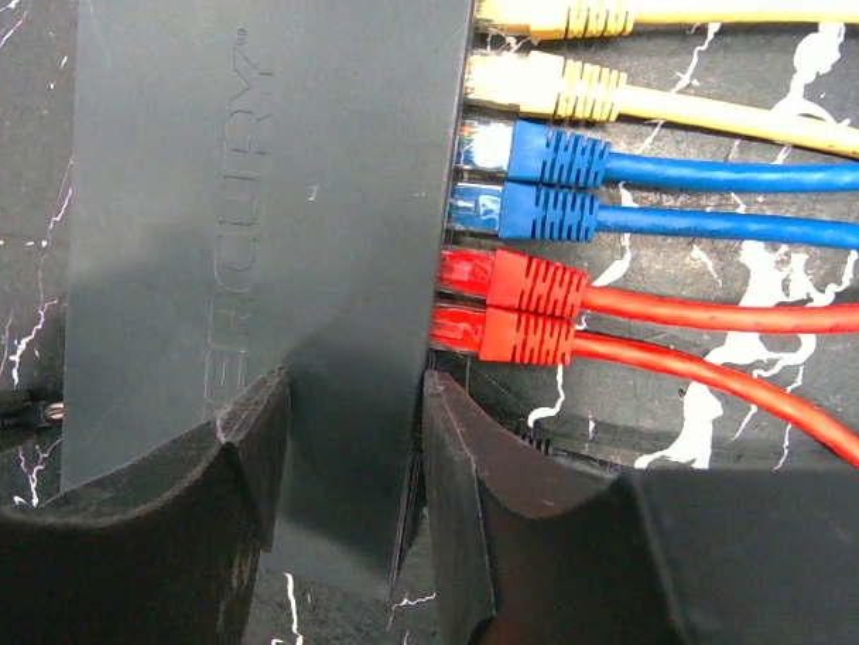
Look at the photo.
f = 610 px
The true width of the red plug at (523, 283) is 0.5 in.
